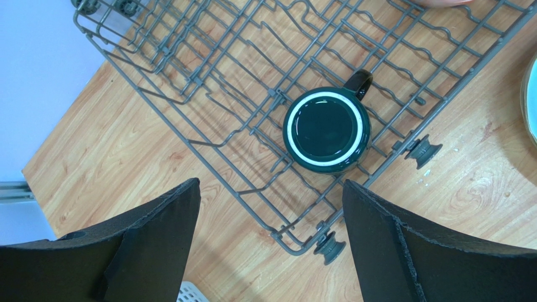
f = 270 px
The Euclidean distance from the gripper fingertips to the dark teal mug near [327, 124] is 12.6 cm.
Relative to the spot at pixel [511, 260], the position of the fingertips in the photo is higher.
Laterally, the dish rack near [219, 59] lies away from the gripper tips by 8.0 cm left.
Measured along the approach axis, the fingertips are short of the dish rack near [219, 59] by 28.1 cm.
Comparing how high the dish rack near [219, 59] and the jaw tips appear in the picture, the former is higher.
